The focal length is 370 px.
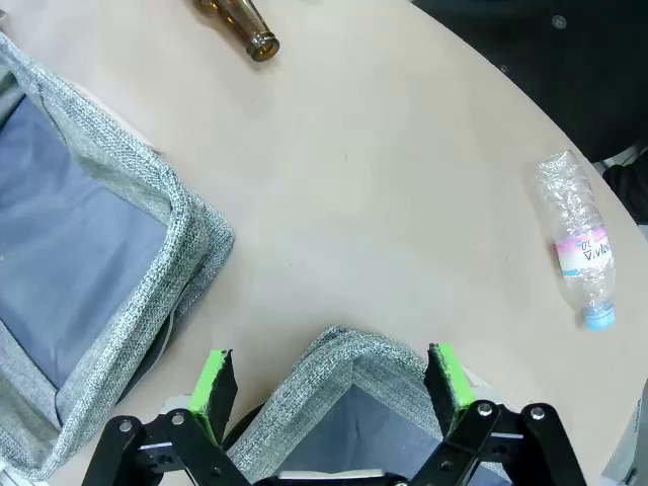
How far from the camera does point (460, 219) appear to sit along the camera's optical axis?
297 millimetres

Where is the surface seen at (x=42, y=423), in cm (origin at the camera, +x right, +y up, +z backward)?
(-21.2, -13.1, -19.2)

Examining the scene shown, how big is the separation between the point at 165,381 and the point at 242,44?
0.295m

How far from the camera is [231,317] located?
25.8 cm

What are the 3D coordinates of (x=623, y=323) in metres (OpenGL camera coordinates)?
(0.342, -0.085, -0.313)

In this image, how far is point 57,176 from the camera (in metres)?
0.245

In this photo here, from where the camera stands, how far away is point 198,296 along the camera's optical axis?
0.839 ft

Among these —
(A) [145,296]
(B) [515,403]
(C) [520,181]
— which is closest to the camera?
(A) [145,296]

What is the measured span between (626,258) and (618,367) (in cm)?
12.7

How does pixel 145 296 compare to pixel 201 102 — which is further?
pixel 201 102

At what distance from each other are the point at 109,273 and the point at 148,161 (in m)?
0.130

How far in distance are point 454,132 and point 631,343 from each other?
12.89 inches

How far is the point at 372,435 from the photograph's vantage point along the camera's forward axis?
0.819 feet

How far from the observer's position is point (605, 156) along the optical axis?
13.66 inches

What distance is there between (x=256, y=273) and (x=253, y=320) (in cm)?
3.4

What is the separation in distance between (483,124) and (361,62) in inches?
5.15

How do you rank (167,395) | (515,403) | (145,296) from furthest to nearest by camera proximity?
(515,403) > (167,395) > (145,296)

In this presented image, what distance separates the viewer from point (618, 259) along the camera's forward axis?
0.323m

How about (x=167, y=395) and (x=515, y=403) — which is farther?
(x=515, y=403)

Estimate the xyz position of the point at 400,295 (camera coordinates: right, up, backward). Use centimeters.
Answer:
(5.9, -3.6, -27.8)

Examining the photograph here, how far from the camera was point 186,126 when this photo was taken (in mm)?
275

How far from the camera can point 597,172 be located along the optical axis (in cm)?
33.7
